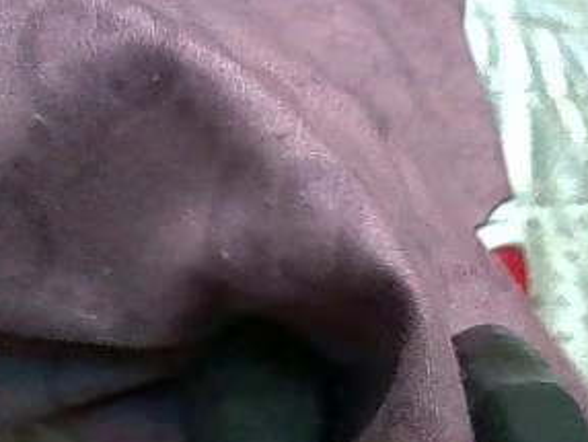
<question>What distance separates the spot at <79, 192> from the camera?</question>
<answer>7.8 centimetres, roughly.</answer>
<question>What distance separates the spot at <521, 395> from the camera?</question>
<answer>7.3 centimetres, roughly.</answer>
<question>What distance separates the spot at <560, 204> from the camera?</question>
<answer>38.6 centimetres, roughly.</answer>
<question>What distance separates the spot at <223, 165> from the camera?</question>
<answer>7.5 centimetres, roughly.</answer>
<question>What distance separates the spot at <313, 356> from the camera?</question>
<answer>7.8 centimetres, roughly.</answer>
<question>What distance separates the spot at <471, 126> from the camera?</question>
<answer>32.1 centimetres, roughly.</answer>
